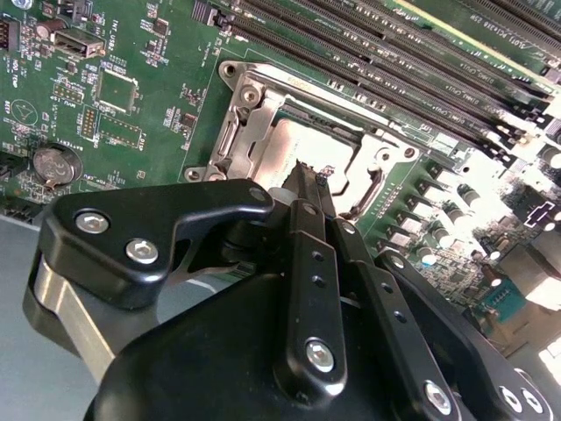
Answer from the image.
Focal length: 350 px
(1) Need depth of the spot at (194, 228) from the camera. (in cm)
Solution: 9.2
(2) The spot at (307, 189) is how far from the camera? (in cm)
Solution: 14.1
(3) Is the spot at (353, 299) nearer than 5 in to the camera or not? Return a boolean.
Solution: true
